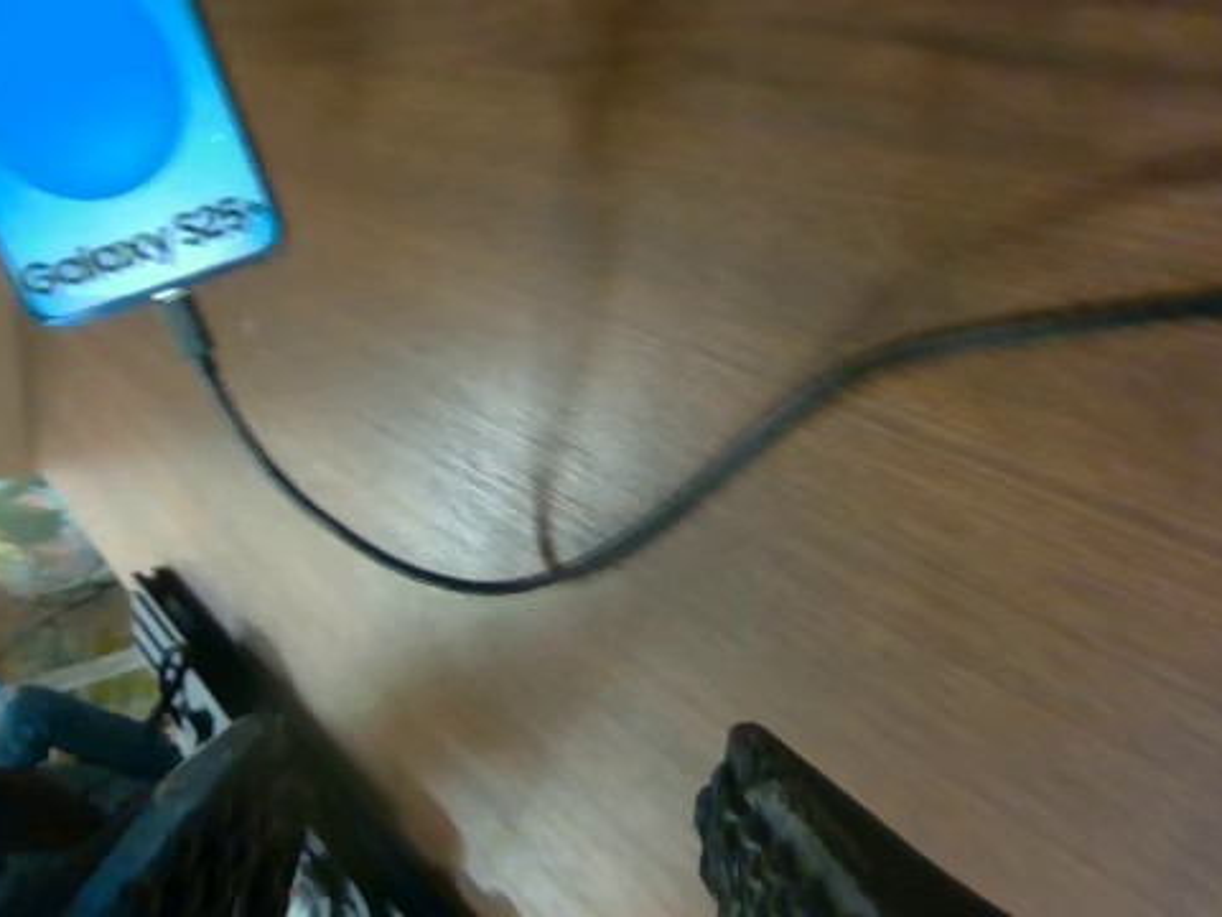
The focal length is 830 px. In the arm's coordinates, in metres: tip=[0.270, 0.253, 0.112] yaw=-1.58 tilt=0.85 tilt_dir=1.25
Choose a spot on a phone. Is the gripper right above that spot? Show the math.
Phone: at (67, 90)
Where the gripper would land: (937, 544)
Error right in the picture: about -0.175 m
Error up in the picture: about 0.102 m
Picture right, in the arm's axes = (cos(yaw), sin(yaw)) = (cos(-1.58), sin(-1.58)) = (-0.009, -1.000)
Picture up, in the arm's axes = (-sin(yaw), cos(yaw)) = (1.000, -0.009)
Move = error right * picture right + error up * picture up = -0.175 * (-0.009, -1.000) + 0.102 * (1.000, -0.009) = (0.104, 0.174) m
Goal = tip + move = (0.270, 0.253) + (0.104, 0.174) = (0.374, 0.427) m
Distance to move = sqrt(0.104^2 + 0.174^2) = 0.203 m
Lined up (within 0.02 m)? 0.203 >= 0.02, so no
